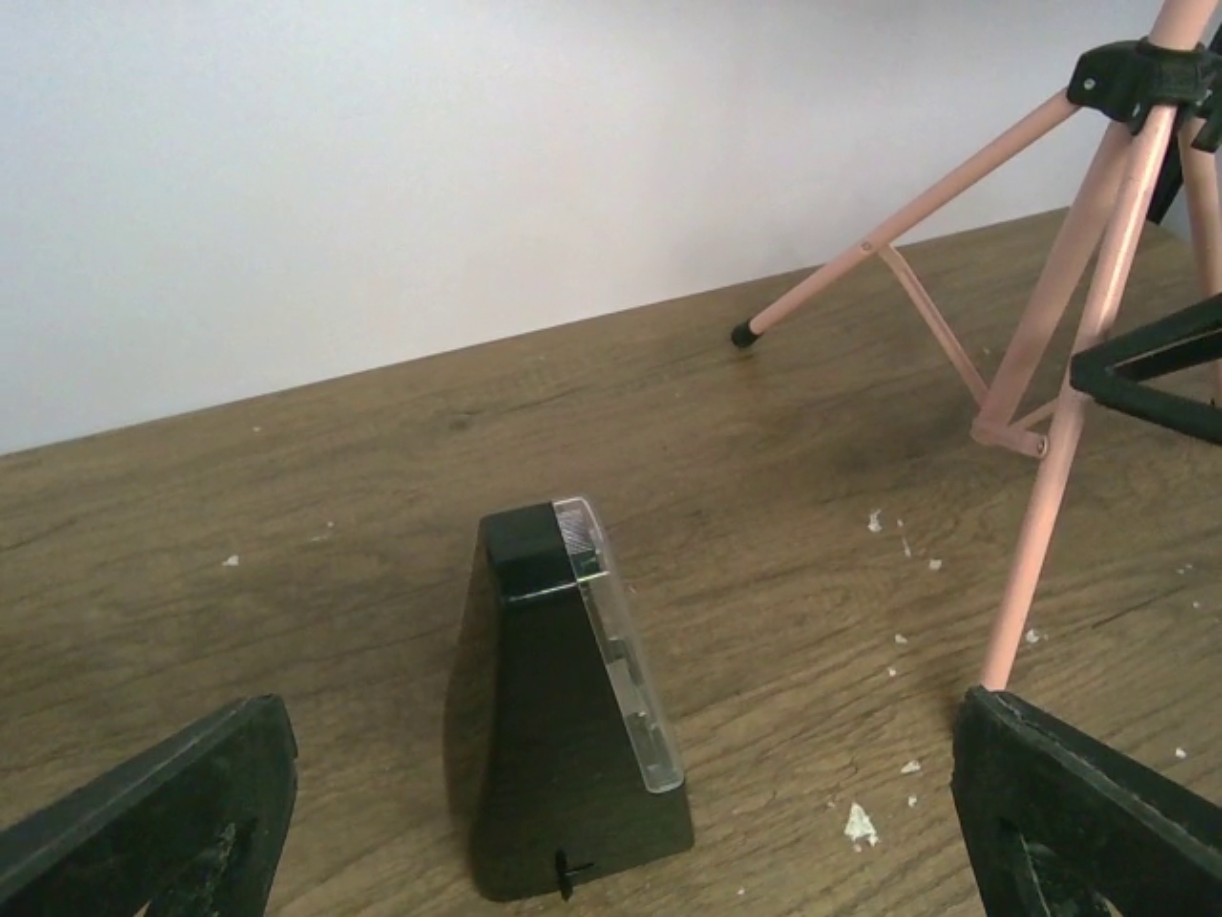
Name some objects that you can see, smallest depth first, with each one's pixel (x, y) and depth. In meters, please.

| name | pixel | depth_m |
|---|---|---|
| pink tripod | [1110, 211] | 0.351 |
| white paint chip | [860, 826] | 0.361 |

